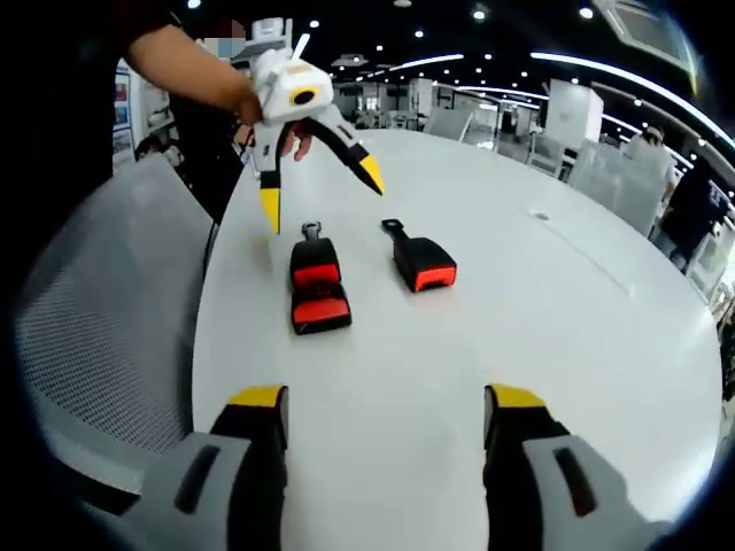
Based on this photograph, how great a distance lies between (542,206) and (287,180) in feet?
2.067

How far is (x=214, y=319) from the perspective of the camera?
20.6 centimetres

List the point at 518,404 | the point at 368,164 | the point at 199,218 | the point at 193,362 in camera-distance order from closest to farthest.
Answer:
the point at 518,404, the point at 193,362, the point at 368,164, the point at 199,218

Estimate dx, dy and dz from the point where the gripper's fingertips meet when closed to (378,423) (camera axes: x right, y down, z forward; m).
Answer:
(-0.002, 0.035, 0.018)

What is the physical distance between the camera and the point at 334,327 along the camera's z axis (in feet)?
0.645

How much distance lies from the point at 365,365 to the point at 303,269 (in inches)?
4.19

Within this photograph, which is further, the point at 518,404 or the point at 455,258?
the point at 455,258

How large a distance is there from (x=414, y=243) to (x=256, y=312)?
0.590ft

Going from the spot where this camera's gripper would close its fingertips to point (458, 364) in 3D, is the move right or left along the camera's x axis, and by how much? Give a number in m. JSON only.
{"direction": "right", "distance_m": 0.063}

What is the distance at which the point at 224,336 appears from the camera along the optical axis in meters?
0.192

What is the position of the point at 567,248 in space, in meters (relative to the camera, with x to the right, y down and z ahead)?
(0.336, -0.056, 0.322)

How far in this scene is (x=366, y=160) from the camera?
0.248 metres

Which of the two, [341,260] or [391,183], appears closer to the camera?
[341,260]

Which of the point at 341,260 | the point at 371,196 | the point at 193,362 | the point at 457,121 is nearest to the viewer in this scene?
the point at 193,362

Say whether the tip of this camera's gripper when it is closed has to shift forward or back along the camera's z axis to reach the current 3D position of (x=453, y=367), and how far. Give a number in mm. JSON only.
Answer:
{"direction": "forward", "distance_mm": 51}

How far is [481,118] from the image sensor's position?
4489mm

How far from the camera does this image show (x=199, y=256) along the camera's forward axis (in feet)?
0.964

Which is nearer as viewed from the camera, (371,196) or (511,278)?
(511,278)

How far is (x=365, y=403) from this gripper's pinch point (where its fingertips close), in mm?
40

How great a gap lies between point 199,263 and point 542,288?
1.537 ft

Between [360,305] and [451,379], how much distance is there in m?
0.108

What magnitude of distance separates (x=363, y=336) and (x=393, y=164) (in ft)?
1.921

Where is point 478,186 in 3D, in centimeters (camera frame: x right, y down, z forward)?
(24.8, -22.7, 51.5)

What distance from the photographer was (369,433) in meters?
0.138

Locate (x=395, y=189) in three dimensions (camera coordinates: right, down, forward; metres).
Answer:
(0.041, -0.186, 0.470)

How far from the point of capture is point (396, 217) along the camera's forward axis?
37.4 cm

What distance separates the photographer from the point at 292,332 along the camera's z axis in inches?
7.91
